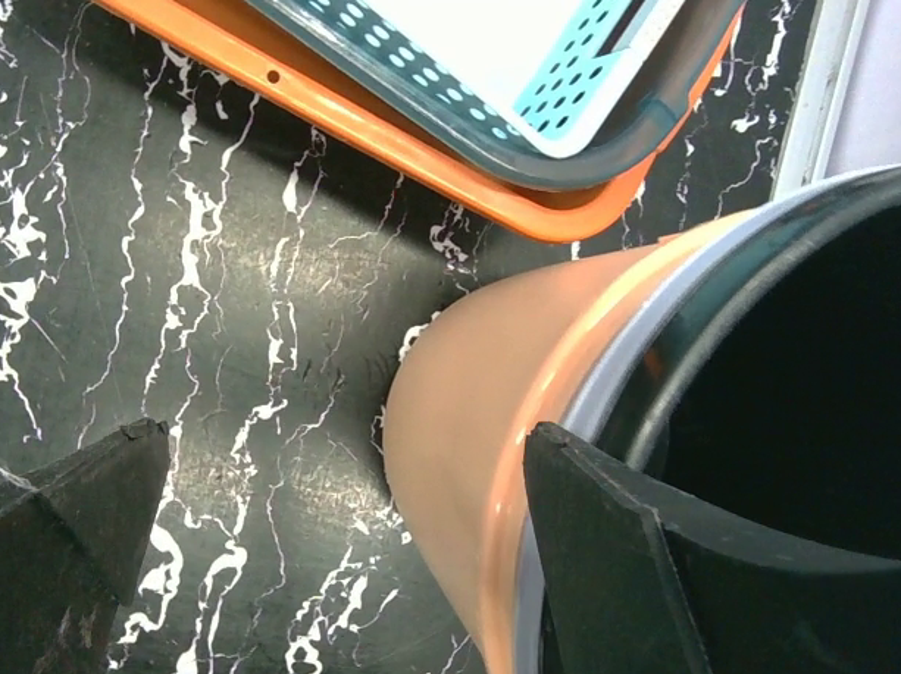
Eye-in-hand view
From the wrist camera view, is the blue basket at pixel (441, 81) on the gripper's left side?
No.
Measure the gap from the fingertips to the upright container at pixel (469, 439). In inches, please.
Approximately 3.8 in.
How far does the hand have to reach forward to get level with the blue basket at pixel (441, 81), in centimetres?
Approximately 18.6 cm.
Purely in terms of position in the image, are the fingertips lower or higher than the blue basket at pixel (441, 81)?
Lower.
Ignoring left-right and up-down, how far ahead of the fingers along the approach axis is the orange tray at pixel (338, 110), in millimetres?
Approximately 200 mm.
